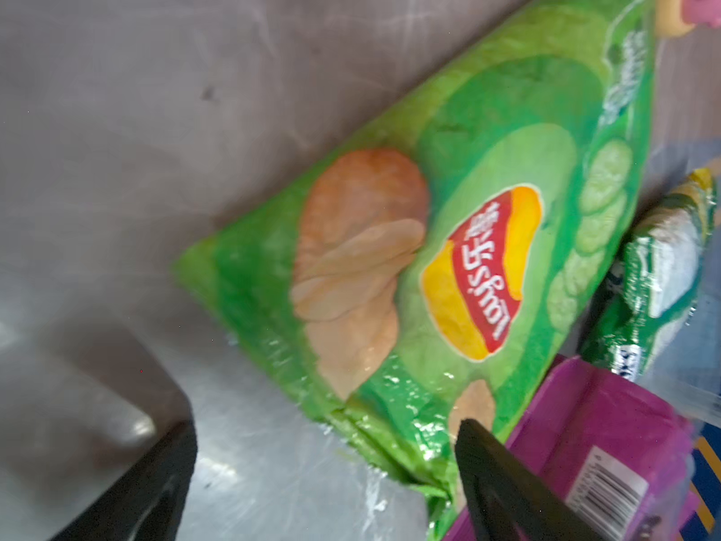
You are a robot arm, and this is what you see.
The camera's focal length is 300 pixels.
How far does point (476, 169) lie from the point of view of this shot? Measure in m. Roughly 0.104 metres.
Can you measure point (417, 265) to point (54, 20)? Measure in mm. ~115 millimetres
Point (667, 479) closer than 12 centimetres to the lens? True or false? False.
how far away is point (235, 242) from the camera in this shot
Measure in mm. Depth: 70 millimetres.
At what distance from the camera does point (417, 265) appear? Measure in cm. Approximately 11.5 centimetres.
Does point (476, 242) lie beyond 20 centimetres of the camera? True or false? False.
